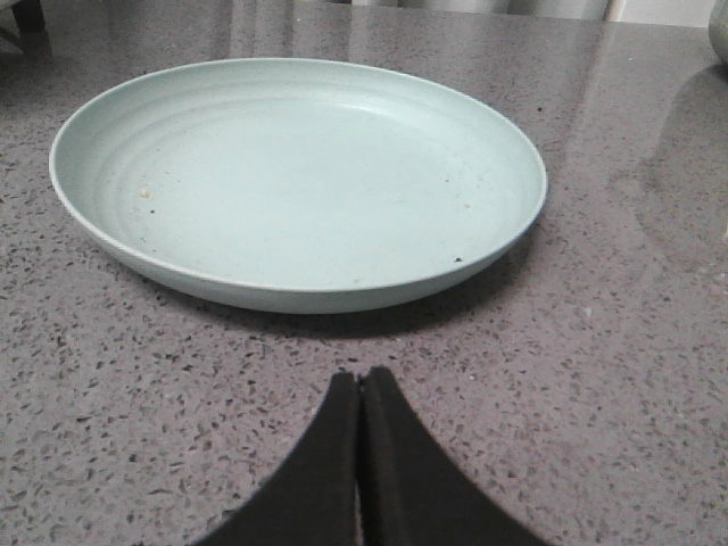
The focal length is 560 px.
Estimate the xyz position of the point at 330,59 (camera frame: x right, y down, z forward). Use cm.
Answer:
(-2.8, -15.1, 41.8)

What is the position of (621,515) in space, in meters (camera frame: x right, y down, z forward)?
(0.066, 0.067, 0.147)

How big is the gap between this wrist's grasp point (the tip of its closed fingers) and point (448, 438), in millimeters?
53

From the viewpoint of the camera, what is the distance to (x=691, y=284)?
229 mm

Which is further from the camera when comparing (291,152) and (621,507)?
(291,152)

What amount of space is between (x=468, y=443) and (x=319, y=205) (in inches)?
4.98

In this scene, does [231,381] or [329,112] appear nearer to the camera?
[231,381]

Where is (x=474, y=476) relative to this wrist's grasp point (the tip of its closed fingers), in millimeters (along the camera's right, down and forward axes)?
(28, 27, 35)

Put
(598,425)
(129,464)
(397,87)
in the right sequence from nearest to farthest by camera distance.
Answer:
(129,464) < (598,425) < (397,87)

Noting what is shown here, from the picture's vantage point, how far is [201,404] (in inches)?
6.42

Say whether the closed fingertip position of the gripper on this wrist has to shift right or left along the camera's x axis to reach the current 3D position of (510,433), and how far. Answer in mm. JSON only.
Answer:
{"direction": "right", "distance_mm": 41}

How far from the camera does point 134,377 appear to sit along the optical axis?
0.554 ft

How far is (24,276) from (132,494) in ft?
0.334

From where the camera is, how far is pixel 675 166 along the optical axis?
1.037ft

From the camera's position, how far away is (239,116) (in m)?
0.308

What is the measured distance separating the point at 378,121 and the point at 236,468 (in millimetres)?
218

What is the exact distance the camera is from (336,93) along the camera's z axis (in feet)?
1.066

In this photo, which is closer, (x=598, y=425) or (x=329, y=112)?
(x=598, y=425)

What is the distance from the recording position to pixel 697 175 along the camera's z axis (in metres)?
0.310

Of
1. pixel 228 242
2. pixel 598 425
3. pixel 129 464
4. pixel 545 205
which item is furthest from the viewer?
pixel 545 205

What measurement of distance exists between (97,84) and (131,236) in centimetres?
17.5

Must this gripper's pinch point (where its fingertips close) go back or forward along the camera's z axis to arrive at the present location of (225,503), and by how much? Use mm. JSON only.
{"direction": "forward", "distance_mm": 23}

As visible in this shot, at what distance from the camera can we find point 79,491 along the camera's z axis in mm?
140

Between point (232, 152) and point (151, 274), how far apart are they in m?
0.114

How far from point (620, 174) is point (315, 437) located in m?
0.271

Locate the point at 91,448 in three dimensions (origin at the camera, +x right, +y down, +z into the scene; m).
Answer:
(-0.074, 0.050, 0.149)

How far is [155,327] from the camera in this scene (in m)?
0.186
